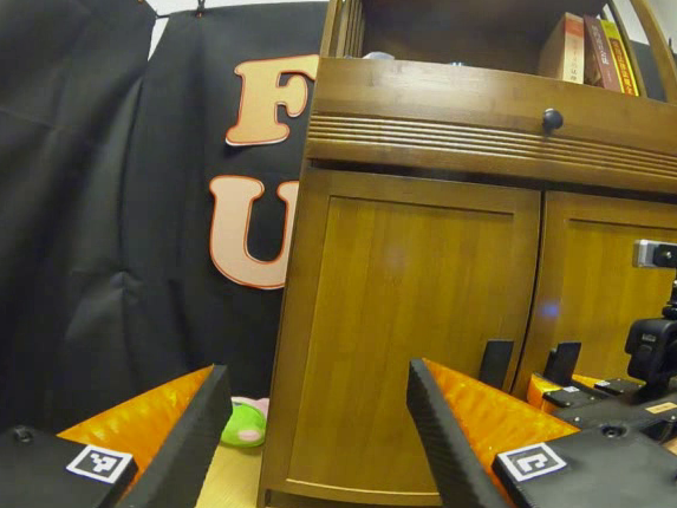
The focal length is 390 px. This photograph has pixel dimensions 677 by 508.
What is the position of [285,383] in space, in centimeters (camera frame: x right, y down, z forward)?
(-5.9, 17.3, 41.6)

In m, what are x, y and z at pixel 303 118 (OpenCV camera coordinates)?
(-0.093, -0.407, 0.944)

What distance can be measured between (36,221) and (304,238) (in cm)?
66.3

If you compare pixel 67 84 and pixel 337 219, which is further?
pixel 67 84

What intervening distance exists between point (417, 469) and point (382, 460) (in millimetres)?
51

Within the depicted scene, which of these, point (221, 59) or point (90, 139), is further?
point (221, 59)

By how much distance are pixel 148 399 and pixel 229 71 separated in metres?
1.14

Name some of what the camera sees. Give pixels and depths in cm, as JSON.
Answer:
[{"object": "small green toy", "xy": [245, 424], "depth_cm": 64.7}, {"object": "shoe cabinet", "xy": [495, 298], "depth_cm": 39.3}]

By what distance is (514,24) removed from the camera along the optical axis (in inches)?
27.11

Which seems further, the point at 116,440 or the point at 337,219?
the point at 337,219

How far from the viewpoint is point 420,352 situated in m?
0.41

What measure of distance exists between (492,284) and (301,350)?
225mm

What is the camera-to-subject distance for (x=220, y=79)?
991 mm

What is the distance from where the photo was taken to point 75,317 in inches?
29.42

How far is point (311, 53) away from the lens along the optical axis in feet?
3.14

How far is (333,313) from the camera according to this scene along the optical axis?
41.1 centimetres

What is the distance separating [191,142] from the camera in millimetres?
997

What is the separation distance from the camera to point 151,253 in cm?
93.8
